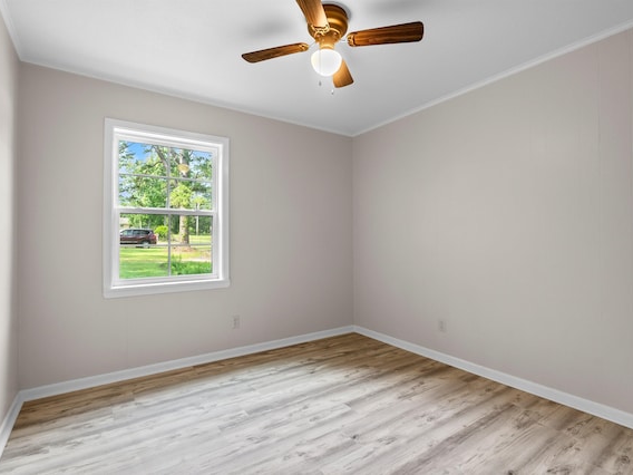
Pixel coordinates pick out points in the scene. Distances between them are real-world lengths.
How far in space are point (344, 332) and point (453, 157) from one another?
247 centimetres

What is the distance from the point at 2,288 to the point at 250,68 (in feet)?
7.59

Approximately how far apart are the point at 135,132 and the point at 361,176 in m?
2.55

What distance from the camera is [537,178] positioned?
8.63 feet

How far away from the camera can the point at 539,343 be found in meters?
2.63

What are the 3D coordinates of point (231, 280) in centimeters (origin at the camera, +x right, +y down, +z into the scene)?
(-89, 45, 359)

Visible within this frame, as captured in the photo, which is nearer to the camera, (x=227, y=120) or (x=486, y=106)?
(x=486, y=106)

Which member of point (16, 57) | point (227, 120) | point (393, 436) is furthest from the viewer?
point (227, 120)

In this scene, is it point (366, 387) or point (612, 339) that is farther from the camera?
point (366, 387)

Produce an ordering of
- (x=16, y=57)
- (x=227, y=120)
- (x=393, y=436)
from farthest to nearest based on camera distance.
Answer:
1. (x=227, y=120)
2. (x=16, y=57)
3. (x=393, y=436)

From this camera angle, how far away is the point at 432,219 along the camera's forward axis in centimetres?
346

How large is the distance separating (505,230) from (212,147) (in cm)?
292

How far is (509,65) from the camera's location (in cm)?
270

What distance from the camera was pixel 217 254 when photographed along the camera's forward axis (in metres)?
3.60

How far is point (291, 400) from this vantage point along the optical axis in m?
2.61

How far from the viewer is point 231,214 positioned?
3.60m

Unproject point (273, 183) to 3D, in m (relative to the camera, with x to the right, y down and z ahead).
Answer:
(-0.48, -0.61, 3.88)

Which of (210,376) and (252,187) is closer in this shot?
(210,376)

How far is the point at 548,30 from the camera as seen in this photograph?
2249mm

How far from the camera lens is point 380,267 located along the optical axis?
13.5 feet

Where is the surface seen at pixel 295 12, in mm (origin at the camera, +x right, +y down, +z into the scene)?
(-125, -1380, 2097)

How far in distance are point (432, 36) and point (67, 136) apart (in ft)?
9.60

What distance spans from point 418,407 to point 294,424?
0.91 m
